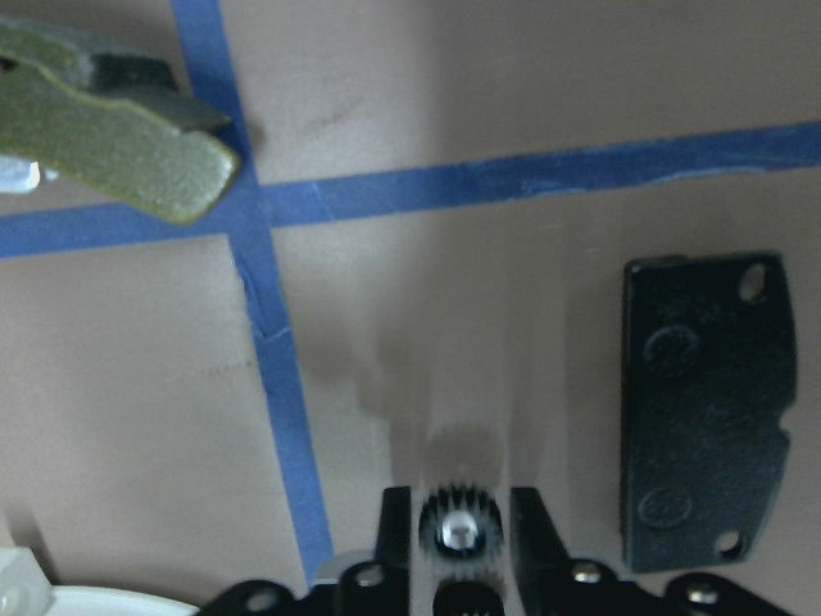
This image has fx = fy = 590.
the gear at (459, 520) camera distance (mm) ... 155
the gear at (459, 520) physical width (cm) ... 2.1
